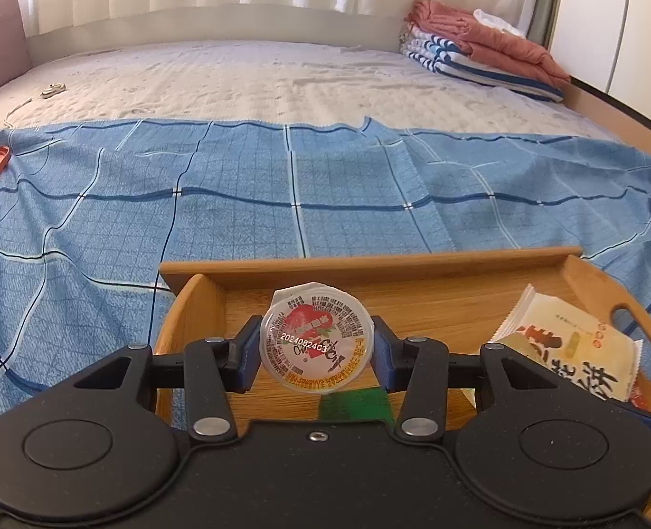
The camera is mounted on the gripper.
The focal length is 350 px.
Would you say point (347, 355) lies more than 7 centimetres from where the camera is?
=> Yes
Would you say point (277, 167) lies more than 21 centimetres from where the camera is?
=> Yes
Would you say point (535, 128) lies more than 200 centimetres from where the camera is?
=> No
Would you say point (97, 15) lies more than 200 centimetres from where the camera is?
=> No
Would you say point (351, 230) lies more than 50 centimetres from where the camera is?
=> No
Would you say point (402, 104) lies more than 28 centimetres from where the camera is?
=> Yes
